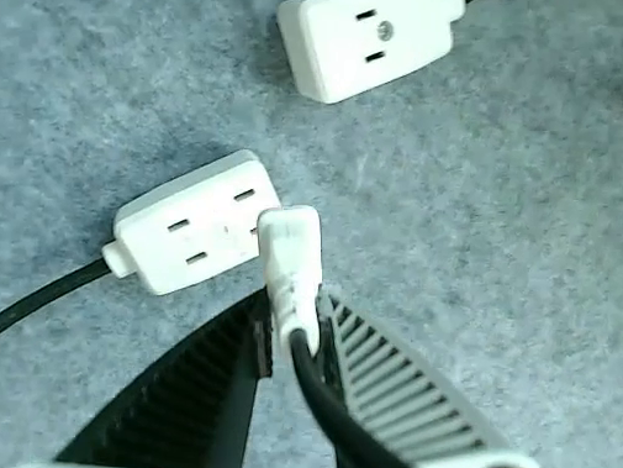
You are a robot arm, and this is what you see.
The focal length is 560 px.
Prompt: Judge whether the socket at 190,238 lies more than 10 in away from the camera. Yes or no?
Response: no

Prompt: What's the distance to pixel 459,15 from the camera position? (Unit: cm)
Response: 18.0 cm

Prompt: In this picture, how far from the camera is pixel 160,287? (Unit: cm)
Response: 17.5 cm

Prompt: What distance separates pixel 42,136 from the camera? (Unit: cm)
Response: 16.7 cm

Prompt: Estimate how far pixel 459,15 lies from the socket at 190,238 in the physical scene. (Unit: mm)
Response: 111 mm

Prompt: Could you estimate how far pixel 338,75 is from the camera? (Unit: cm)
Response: 16.3 cm

